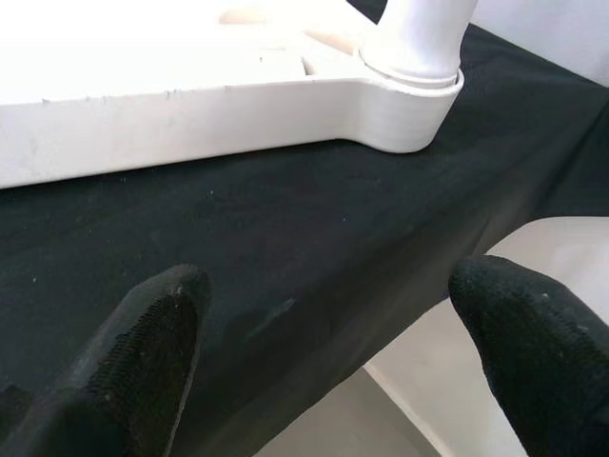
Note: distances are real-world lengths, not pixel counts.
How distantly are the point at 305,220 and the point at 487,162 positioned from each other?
0.13 meters

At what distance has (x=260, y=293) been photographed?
152mm

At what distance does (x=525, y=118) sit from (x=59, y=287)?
12.13 inches

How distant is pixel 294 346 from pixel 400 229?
0.251 feet

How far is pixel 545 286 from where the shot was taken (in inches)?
3.02

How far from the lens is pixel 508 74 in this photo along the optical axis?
32.9 cm

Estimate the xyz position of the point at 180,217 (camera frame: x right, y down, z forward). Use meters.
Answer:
(-0.052, -0.006, 0.166)

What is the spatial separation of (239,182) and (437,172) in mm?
112

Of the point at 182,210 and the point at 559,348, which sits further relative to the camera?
the point at 182,210

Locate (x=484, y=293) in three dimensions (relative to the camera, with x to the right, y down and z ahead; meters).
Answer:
(0.040, 0.014, 0.086)

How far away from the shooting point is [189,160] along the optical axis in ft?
0.62

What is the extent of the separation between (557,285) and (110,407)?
0.275 feet

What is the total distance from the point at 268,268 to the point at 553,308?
10.7 centimetres

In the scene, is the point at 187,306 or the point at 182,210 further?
the point at 182,210

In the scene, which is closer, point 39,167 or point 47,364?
point 47,364

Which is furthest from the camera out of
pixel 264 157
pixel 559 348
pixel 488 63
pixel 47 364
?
pixel 488 63

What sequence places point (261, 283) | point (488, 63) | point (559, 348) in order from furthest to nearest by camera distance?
point (488, 63)
point (261, 283)
point (559, 348)

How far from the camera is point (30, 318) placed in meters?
0.13

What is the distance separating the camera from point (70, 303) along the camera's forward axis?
0.14 meters

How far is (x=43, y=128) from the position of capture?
14.8 centimetres

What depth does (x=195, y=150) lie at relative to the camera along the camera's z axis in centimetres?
18.3

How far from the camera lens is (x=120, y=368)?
0.205 feet

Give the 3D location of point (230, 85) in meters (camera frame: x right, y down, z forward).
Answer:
(-0.031, -0.063, 0.168)
